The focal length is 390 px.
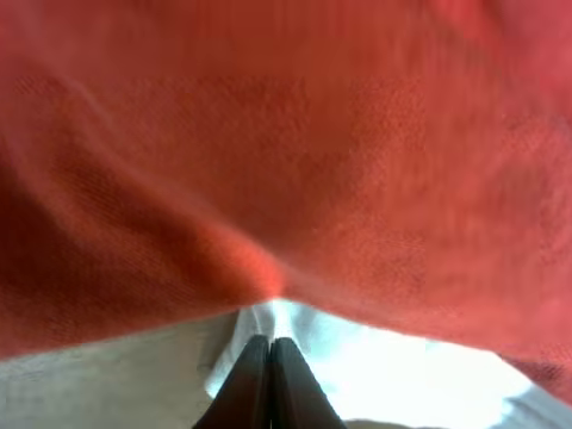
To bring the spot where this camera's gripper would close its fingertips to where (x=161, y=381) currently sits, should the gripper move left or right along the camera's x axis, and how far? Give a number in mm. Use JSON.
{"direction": "left", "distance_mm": 33}

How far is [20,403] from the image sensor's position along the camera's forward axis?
4.63 inches

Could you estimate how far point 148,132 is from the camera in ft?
0.244

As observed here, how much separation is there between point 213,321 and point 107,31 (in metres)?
0.073

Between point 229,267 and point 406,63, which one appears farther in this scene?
point 229,267

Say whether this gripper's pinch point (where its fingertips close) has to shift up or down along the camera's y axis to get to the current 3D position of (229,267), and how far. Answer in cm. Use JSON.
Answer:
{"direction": "up", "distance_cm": 2.2}

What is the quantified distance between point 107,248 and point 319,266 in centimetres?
5.0

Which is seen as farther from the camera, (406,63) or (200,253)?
(200,253)

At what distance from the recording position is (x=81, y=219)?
3.38 inches

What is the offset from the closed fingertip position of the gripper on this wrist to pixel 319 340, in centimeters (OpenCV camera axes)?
(1.4, 0.1, 1.6)

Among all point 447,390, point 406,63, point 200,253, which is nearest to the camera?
point 406,63

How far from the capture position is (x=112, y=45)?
0.067 meters

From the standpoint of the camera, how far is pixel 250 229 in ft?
0.282

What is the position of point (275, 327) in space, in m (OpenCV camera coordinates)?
(-0.003, 0.031, 0.106)

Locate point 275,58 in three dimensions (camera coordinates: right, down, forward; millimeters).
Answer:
(-2, -28, 69)

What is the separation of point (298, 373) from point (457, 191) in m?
0.049

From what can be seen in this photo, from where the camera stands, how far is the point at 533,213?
86 mm

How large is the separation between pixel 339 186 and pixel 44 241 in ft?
0.225

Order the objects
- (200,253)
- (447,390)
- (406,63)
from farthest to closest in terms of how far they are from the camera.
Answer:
(447,390) → (200,253) → (406,63)

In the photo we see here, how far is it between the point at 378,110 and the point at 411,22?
16 mm

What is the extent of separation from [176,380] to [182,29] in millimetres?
97

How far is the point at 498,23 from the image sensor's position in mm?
76

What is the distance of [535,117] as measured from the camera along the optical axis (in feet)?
0.264

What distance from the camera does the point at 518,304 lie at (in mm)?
94

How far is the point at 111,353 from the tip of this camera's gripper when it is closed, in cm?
4.8

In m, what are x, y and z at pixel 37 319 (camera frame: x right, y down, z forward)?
(-0.061, 0.026, 0.091)

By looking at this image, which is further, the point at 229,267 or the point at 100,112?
the point at 229,267
